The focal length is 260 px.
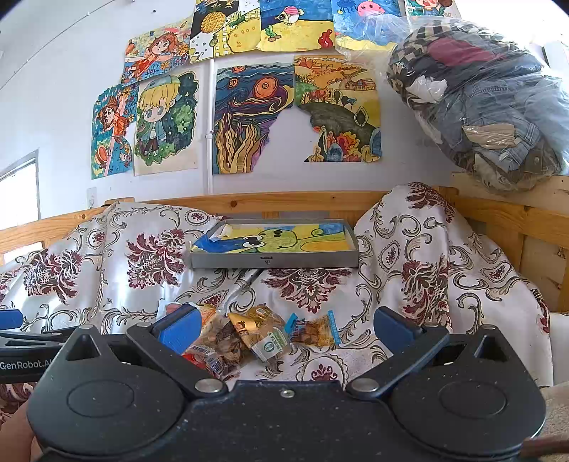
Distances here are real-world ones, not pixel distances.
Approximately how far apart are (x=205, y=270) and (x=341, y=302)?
0.31 m

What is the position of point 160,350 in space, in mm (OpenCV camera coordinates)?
(-39, 32, 69)

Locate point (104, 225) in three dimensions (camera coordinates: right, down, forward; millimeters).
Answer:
(-483, -53, 580)

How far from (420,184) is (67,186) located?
1.37m

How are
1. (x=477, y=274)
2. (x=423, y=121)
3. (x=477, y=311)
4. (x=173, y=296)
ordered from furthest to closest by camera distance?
1. (x=423, y=121)
2. (x=173, y=296)
3. (x=477, y=274)
4. (x=477, y=311)

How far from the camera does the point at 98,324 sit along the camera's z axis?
0.34 meters

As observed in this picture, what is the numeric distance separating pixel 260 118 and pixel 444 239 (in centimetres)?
64.4

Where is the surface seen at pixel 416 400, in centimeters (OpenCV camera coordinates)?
(2.9, 3.5, 4.7)

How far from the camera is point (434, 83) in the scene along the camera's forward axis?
0.44m

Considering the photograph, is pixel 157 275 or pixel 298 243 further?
pixel 298 243

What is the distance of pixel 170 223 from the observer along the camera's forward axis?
0.63 meters

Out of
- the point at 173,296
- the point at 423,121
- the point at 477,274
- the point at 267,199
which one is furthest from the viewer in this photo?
the point at 267,199

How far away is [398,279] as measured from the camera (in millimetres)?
424

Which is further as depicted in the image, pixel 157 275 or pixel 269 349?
pixel 157 275

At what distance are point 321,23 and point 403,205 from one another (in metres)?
0.68

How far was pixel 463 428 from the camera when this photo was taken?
35mm

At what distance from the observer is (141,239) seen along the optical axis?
1.850ft

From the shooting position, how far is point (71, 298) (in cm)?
38.3

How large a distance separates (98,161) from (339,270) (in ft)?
3.30

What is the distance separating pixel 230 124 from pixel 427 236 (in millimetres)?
667

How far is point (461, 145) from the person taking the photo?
464 mm

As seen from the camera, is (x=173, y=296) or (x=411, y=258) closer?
(x=411, y=258)

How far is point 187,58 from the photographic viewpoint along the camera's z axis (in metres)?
0.72
